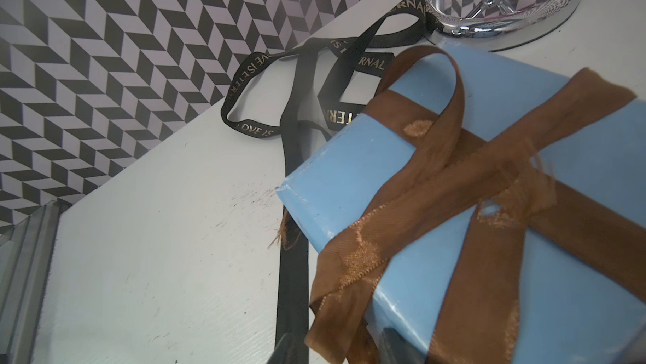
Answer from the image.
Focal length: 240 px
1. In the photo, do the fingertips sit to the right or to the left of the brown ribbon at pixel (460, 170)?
left
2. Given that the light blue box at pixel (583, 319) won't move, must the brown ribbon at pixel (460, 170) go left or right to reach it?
right
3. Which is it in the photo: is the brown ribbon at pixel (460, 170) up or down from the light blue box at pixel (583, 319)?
up
